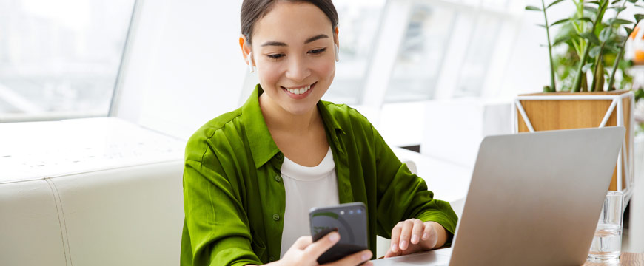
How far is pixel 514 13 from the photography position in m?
6.41

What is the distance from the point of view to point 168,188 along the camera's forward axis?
5.22 ft

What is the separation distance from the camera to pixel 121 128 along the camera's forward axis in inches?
97.0

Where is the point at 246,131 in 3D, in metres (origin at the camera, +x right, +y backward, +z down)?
(-0.16, -1.19, 0.00)

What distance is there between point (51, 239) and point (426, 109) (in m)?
3.00

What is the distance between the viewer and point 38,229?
1.32 meters

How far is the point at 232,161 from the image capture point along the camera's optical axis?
1134mm

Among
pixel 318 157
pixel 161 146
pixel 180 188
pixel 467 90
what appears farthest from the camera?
pixel 467 90

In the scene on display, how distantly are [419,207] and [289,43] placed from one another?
1.64 feet

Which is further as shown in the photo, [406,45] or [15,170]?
[406,45]

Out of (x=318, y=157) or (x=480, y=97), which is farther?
(x=480, y=97)

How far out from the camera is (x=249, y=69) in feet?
8.64

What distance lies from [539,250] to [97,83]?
9.20 feet

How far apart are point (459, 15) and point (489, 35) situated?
0.83m

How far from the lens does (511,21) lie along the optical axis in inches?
254

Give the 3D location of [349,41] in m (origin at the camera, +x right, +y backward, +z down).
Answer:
(0.24, -5.07, -0.81)

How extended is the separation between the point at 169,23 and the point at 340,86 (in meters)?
2.36

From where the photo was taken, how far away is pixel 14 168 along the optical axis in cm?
146

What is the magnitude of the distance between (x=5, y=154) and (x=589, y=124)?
205 centimetres

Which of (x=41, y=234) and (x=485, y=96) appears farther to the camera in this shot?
(x=485, y=96)

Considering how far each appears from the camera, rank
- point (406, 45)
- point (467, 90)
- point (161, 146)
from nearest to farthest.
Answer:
1. point (161, 146)
2. point (406, 45)
3. point (467, 90)

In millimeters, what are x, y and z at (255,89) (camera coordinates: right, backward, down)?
(-147, -1274, -96)

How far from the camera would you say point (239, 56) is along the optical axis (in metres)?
2.67
